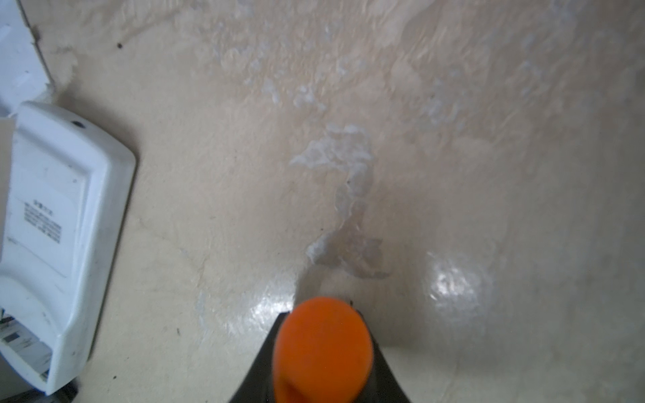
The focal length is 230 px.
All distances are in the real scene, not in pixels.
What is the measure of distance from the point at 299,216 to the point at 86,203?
94 mm

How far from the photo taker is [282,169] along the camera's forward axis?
0.310 ft

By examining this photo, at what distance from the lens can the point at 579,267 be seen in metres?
0.076

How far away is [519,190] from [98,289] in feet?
0.645

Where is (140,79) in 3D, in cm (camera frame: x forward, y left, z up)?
(10.3, 8.1, 5.1)

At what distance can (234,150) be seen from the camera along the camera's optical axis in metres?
0.098

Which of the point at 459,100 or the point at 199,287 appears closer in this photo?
the point at 459,100

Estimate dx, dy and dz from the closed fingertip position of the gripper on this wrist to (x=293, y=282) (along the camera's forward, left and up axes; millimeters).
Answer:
(7, 10, 15)

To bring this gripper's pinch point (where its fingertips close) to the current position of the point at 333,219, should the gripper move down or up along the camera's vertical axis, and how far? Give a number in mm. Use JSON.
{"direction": "up", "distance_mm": 43}

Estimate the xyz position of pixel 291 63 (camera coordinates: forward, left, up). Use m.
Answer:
(0.087, 0.010, 0.049)

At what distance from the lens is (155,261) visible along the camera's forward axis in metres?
0.117

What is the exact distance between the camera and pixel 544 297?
0.263ft

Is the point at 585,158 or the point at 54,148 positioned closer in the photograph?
the point at 585,158

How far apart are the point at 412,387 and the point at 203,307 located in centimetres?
10.3

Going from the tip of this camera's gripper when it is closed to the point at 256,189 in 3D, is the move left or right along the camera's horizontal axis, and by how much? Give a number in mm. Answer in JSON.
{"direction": "left", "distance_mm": 26}

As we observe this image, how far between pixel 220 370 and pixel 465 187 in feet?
0.463

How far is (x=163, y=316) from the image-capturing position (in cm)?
12.2

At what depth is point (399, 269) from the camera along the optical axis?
0.295 ft

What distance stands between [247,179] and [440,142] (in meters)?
0.077

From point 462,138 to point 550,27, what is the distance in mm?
37

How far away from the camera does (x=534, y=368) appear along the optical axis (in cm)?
8.4

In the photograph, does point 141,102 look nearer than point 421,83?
No

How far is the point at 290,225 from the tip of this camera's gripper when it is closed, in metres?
0.041

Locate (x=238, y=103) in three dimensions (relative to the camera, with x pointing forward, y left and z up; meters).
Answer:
(0.094, 0.034, 0.037)

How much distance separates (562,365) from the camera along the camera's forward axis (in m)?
0.082
